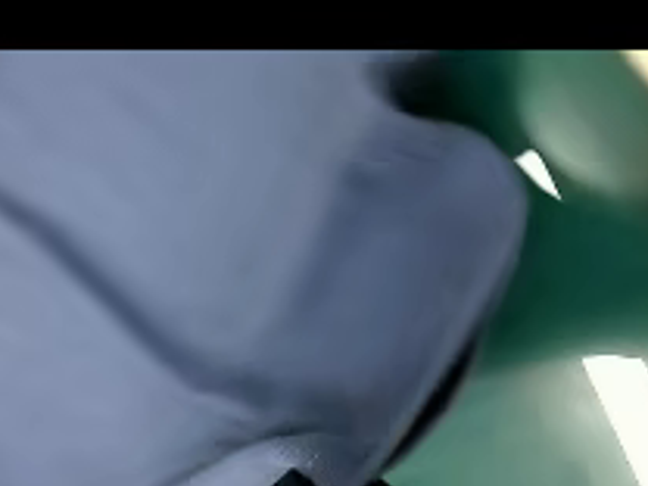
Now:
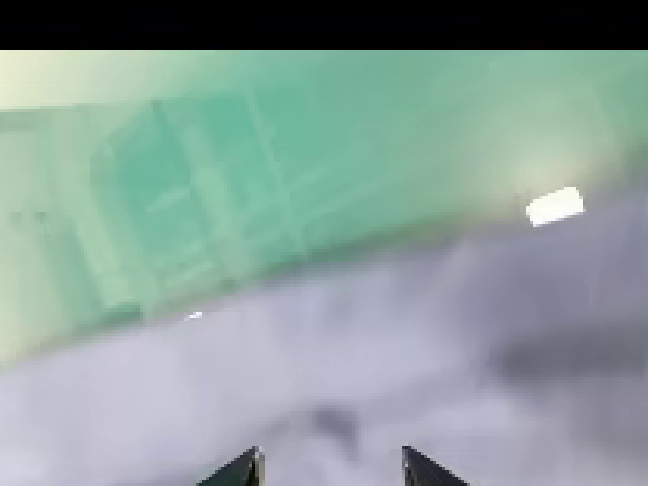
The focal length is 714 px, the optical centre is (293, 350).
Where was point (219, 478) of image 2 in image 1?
on the gripper
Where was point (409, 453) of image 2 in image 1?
on the gripper
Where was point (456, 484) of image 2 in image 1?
on the gripper
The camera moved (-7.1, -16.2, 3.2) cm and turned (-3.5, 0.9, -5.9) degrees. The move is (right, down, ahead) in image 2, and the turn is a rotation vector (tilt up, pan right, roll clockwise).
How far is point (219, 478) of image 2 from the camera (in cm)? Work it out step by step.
Match in image 1: it moves with the camera, so can't triangulate
Depth by eye: about 17.4 cm
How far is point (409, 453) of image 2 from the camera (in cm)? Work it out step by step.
Match in image 1: it moves with the camera, so can't triangulate
Depth by eye: about 19.3 cm
